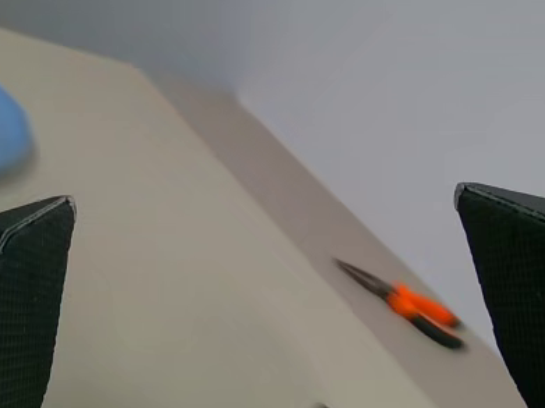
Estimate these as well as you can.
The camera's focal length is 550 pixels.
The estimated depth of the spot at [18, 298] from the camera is 7.3 cm.
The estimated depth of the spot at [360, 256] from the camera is 66.0 cm.
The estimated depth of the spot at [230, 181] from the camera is 65.0 cm.
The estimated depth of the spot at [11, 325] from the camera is 7.0 cm.
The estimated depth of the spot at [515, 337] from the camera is 9.0 cm.
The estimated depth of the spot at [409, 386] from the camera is 49.1 cm.
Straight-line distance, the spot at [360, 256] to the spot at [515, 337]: 57.5 cm.
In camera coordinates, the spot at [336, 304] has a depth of 54.0 cm.
